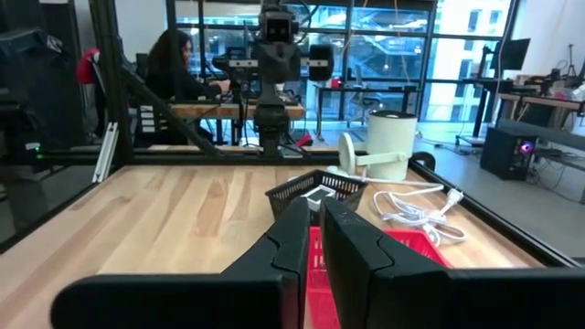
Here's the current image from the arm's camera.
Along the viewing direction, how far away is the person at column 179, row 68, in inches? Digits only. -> 72.5
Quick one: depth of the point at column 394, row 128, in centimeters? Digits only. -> 62.8
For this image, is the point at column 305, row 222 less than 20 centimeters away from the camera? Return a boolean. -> True
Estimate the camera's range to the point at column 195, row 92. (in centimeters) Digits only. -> 191.5
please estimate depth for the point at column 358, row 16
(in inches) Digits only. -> 173.8
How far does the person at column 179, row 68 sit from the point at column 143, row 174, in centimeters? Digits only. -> 136.9
